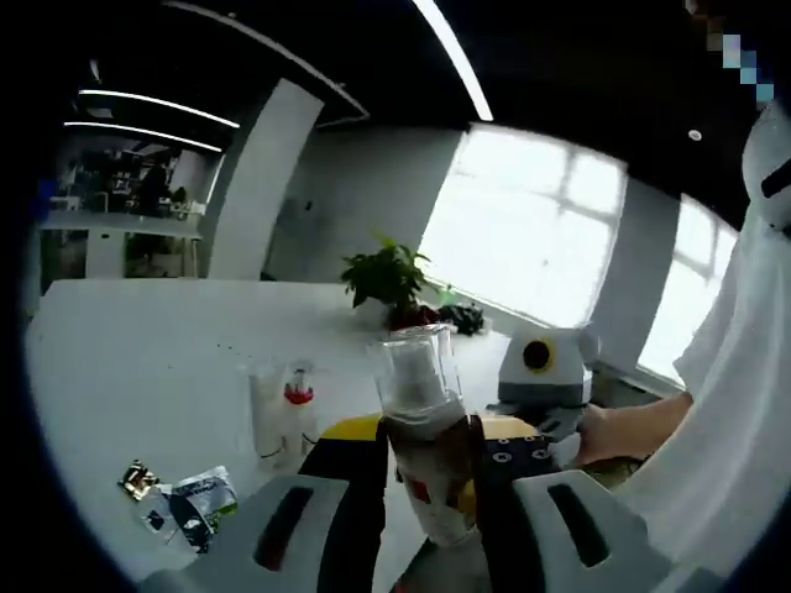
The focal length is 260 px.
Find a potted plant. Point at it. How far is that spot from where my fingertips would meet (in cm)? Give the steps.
Where the fingertips would meet: at (416, 404), depth ≈ 12.4 cm
Potted plant: at (386, 278), depth ≈ 100.9 cm
Ahead = object depth − fingertip depth = 100.9 − 12.4 = 88.5 cm
Right of the fingertips ≈ -13.4 cm
Down from the fingertips ≈ -14.9 cm
Distance = √(ahead² + right² + down²) = √(88.5² + (-13.4)² + (-14.9)²) = 90.7 cm
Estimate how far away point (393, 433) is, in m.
0.102
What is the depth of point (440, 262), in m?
2.482
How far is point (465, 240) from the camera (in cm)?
237.3
